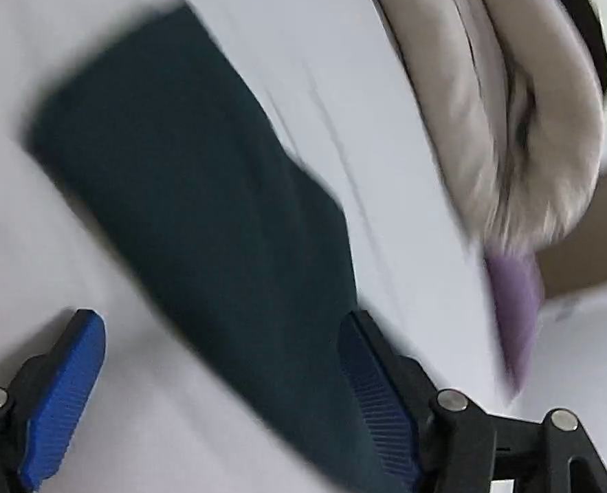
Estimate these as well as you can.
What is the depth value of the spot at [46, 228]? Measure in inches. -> 3.9
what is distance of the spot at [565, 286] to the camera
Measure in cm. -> 252.6
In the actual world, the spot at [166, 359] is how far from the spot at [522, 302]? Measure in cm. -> 103.3
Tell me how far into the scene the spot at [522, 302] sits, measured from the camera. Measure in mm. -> 957
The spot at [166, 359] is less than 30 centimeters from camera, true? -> yes
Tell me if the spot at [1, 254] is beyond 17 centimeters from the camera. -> no
